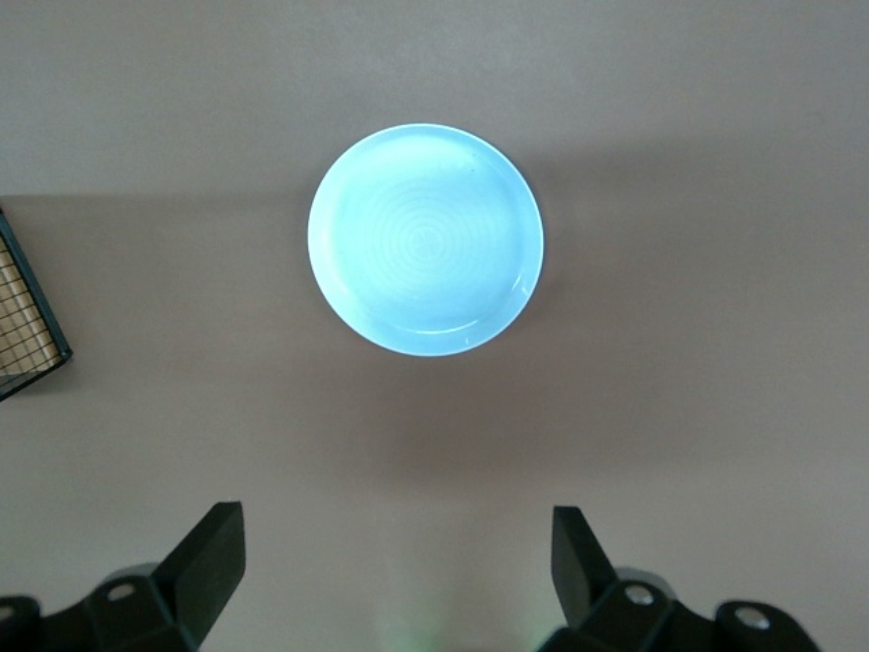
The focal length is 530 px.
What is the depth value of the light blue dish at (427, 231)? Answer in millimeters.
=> 424
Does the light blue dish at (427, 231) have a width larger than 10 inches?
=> no
